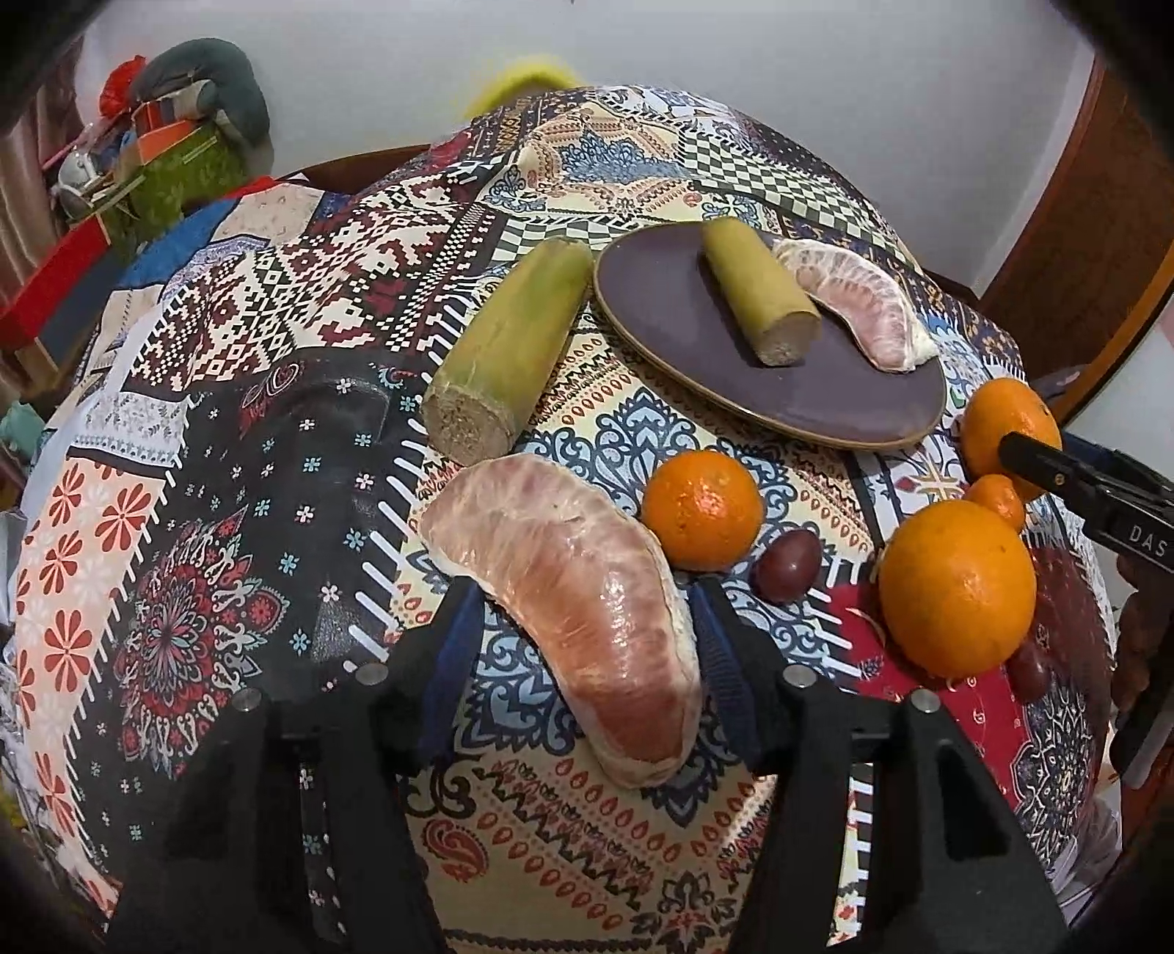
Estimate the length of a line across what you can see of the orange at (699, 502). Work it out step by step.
Real size ≈ 3.6 cm
Edge pixels: (671, 458), (737, 561)
Apparent size = sqrt((737 - 671)^2 + (561 - 458)^2) = 122 px
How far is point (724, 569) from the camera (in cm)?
12.9
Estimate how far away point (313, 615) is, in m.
0.10
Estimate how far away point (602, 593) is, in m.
0.11
